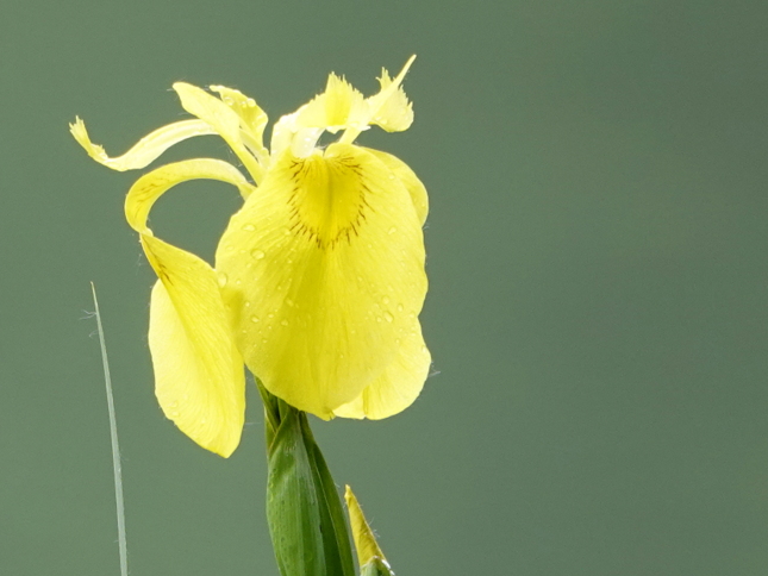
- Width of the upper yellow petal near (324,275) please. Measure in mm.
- 41 mm
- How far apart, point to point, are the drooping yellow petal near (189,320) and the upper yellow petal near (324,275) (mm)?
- 30 mm
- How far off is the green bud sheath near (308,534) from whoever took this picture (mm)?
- 364 mm
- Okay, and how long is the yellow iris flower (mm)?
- 76 mm
